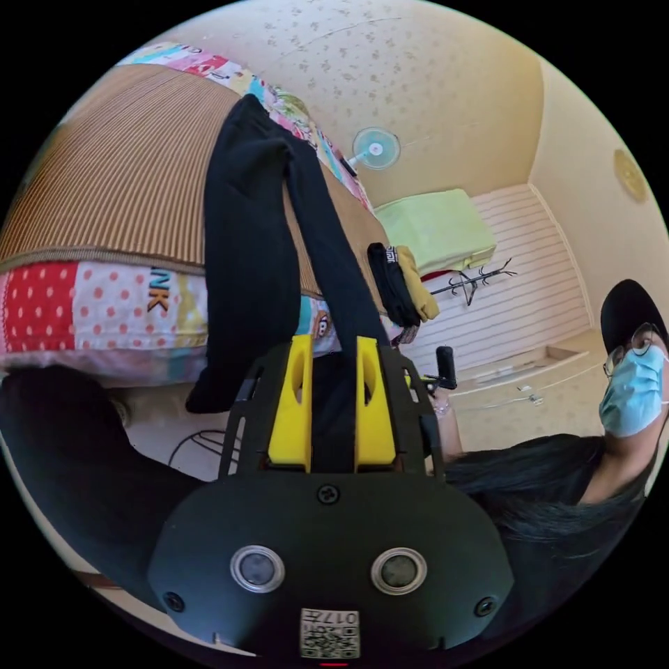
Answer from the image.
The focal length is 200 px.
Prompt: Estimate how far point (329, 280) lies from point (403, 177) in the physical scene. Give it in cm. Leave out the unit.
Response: 265

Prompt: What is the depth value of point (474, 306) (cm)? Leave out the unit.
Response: 264

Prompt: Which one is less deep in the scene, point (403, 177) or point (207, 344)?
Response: point (207, 344)

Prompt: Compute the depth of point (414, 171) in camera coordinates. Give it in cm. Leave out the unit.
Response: 189

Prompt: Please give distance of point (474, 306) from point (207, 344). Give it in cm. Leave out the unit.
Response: 338

